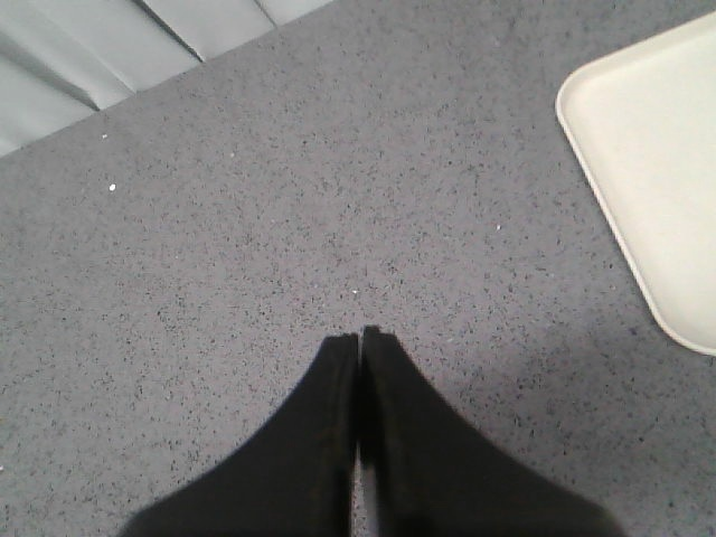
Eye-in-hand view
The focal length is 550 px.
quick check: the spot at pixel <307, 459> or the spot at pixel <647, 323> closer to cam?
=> The spot at pixel <307, 459>
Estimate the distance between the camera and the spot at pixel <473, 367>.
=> 356 millimeters
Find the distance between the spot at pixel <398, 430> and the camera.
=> 79 millimeters
